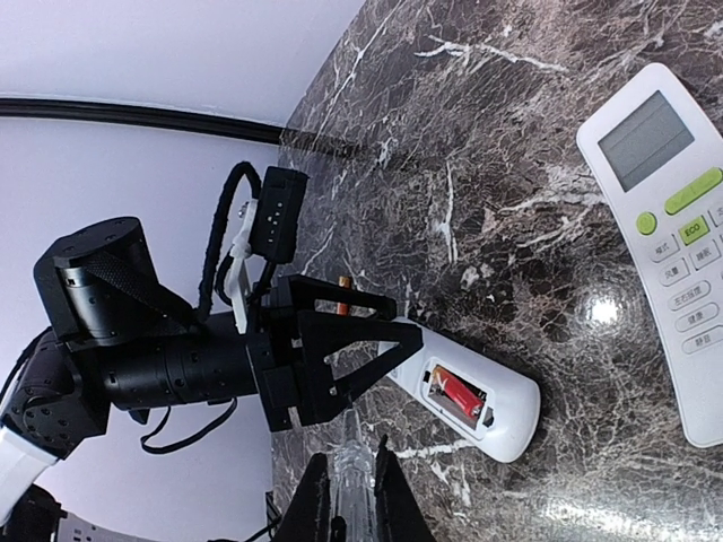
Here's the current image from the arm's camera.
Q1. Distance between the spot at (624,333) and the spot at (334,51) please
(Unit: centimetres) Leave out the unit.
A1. 51

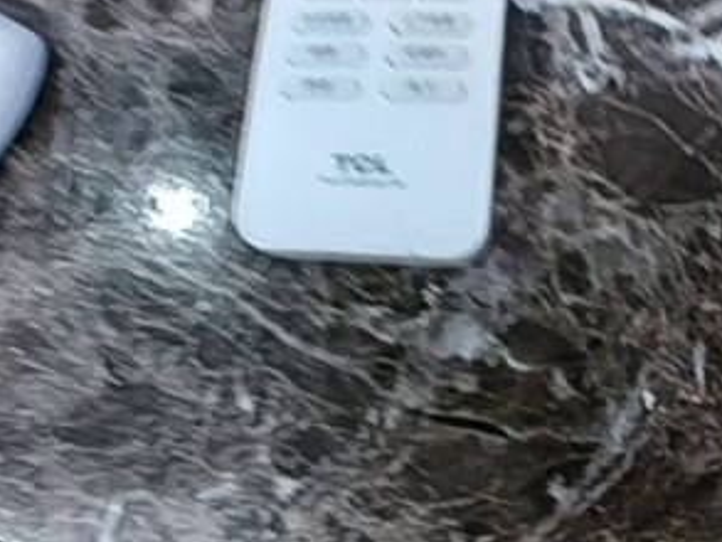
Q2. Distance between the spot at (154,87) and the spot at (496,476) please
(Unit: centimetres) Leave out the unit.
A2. 13

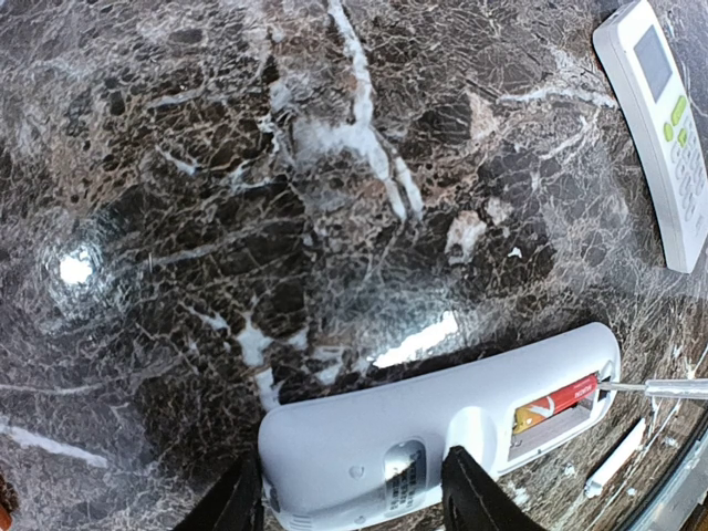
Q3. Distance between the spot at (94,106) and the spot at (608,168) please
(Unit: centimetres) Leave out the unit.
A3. 18

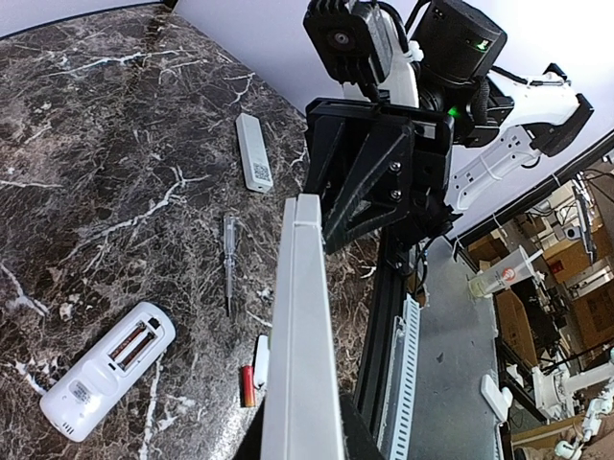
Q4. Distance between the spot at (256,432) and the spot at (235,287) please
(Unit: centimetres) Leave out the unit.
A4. 30

